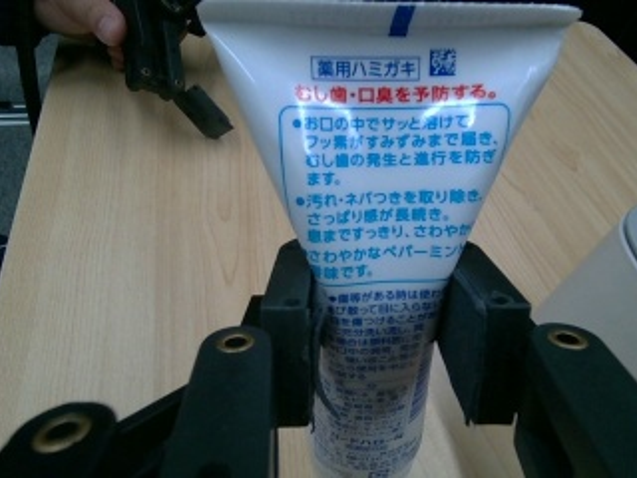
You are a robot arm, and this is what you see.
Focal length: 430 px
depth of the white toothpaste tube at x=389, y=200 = 78 millimetres
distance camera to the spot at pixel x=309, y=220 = 79 millimetres
